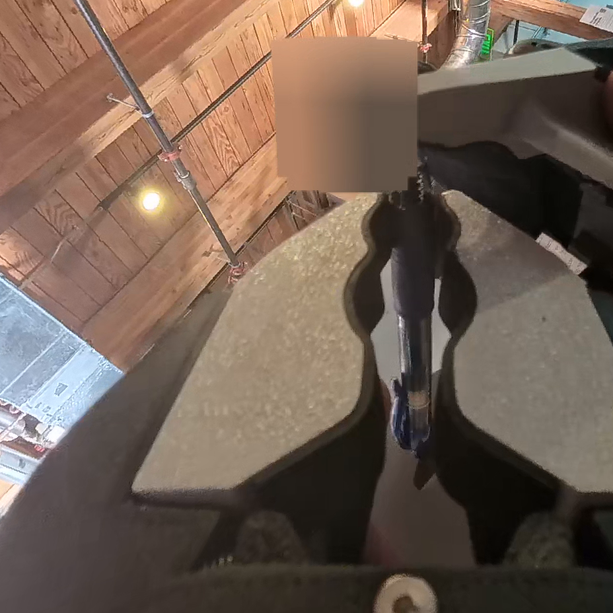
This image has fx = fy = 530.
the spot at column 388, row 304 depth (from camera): 0.356 m
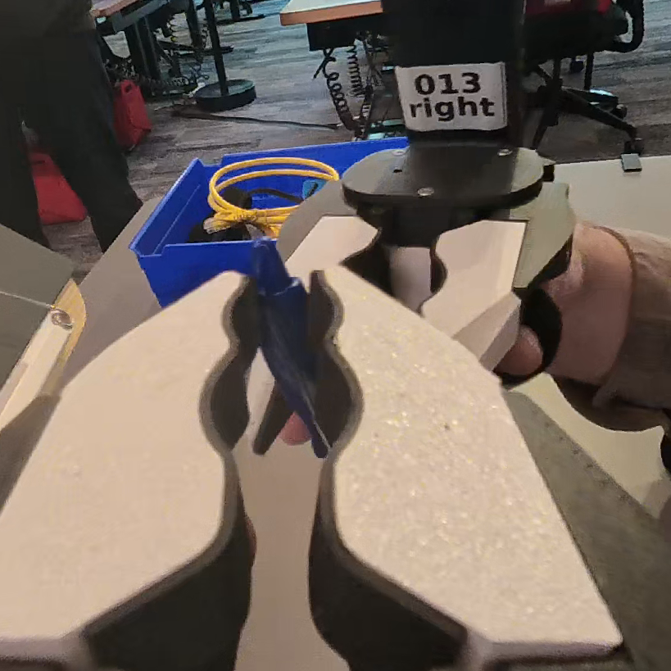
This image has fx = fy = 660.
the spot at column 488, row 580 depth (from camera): 0.070 m
